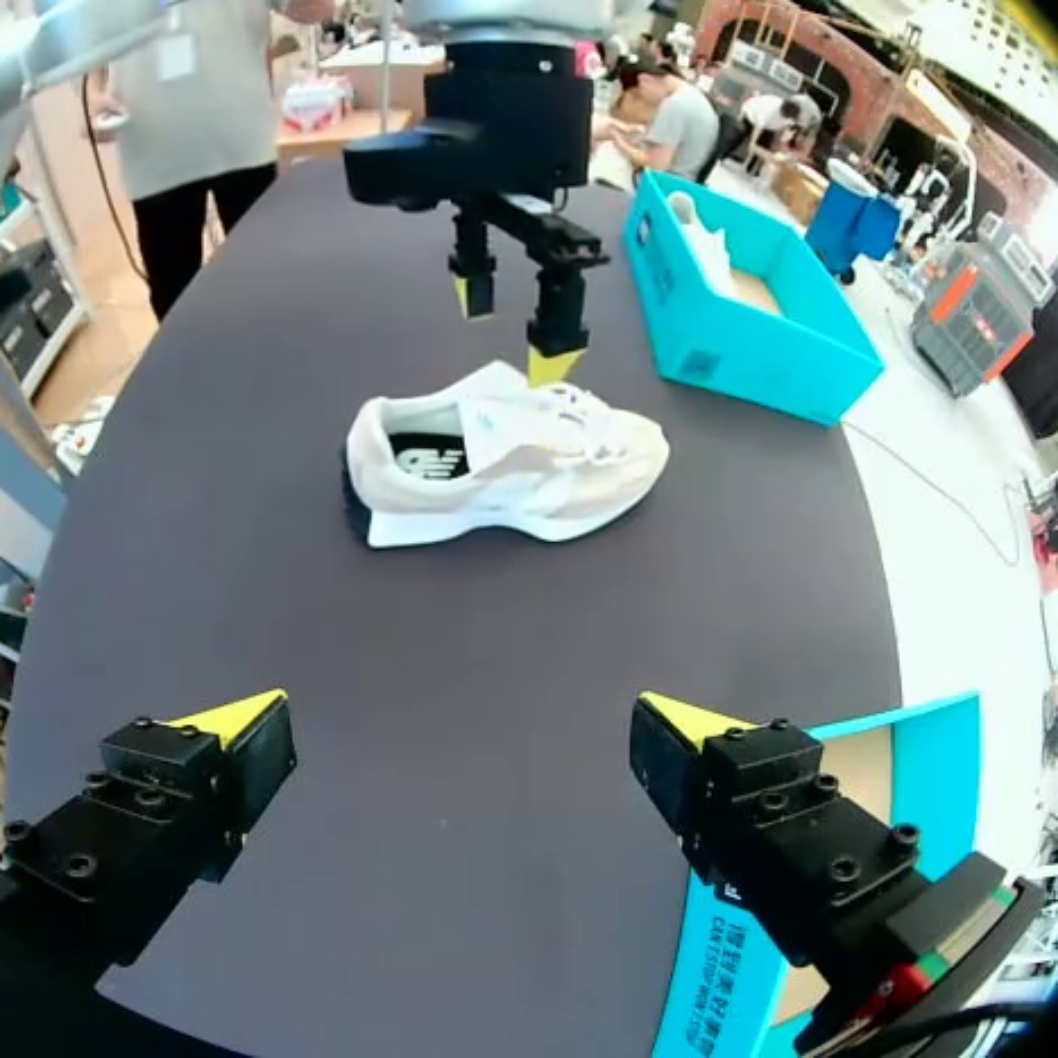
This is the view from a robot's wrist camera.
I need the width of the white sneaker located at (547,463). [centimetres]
13.0 centimetres, roughly.
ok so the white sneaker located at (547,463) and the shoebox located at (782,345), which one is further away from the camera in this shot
The shoebox, it's more distant.
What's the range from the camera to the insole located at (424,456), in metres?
0.387 metres from the camera.
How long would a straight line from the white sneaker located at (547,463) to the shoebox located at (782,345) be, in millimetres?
approx 360 millimetres
